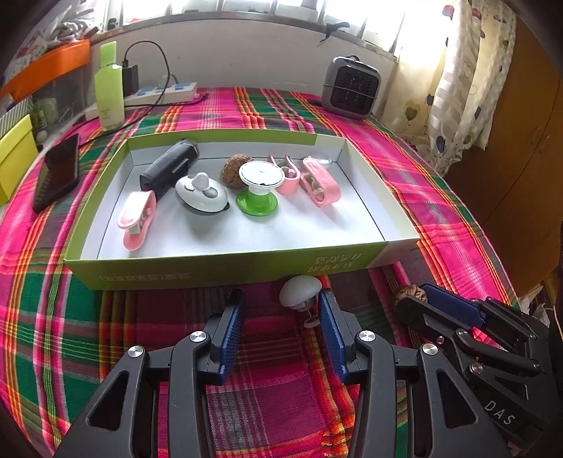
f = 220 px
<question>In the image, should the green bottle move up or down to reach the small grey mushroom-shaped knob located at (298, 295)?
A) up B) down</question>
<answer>B) down</answer>
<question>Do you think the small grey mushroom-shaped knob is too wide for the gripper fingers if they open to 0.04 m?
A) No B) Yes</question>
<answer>A) No</answer>
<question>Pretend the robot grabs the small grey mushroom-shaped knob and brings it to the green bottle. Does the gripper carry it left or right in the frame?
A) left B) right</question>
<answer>A) left</answer>
